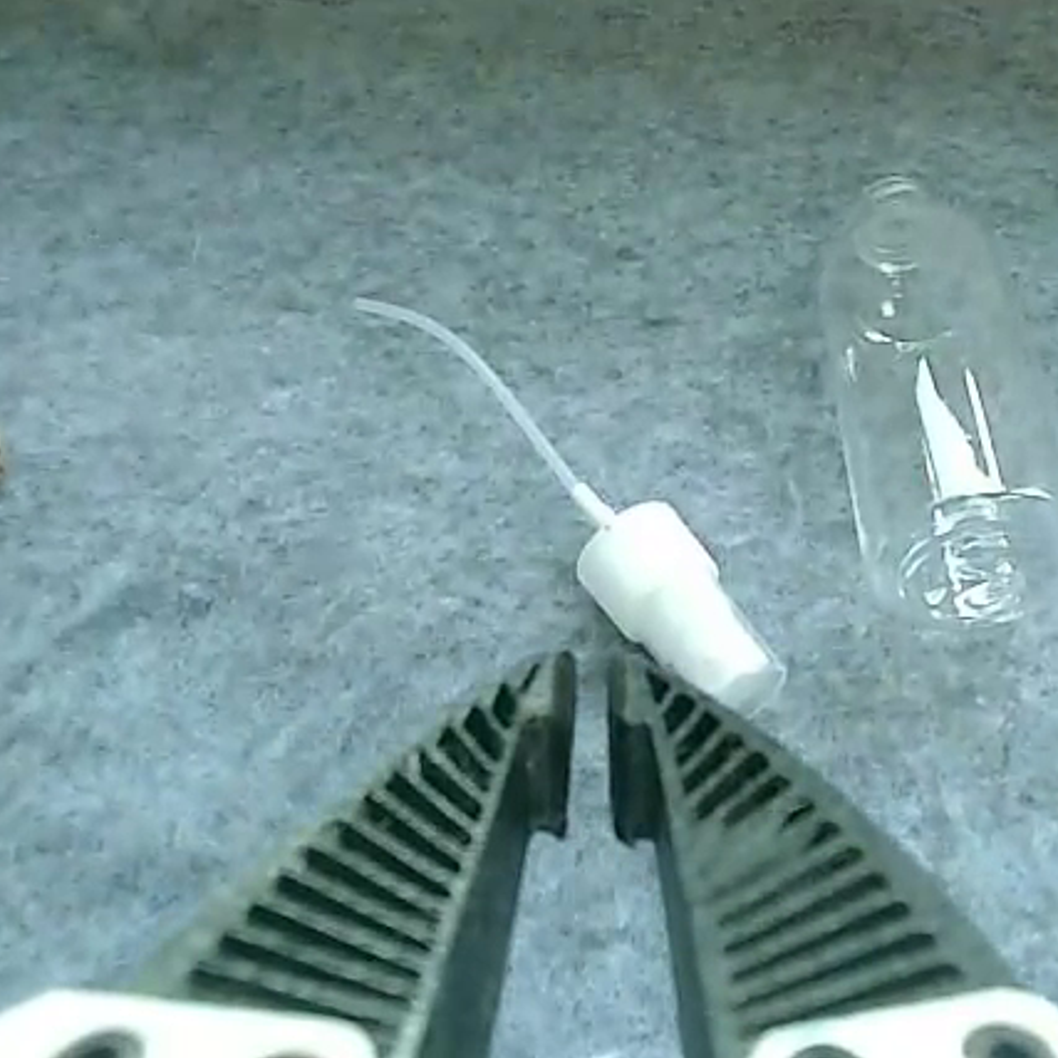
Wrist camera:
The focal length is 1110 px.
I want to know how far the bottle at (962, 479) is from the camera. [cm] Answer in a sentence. The scene depth at the bottle at (962, 479) is 24.0 centimeters.
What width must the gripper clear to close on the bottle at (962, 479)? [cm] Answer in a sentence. Edge to edge, the bottle at (962, 479) spans 4.9 centimeters.
